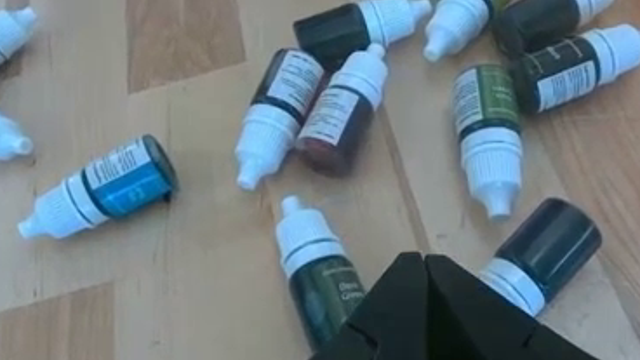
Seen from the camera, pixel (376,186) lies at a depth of 17.7 cm.
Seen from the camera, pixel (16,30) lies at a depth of 23.2 cm.
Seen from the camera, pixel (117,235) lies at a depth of 18.7 cm.
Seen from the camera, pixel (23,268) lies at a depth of 18.7 cm.
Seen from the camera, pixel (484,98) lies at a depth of 16.3 cm.
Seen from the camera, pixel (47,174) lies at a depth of 20.5 cm.
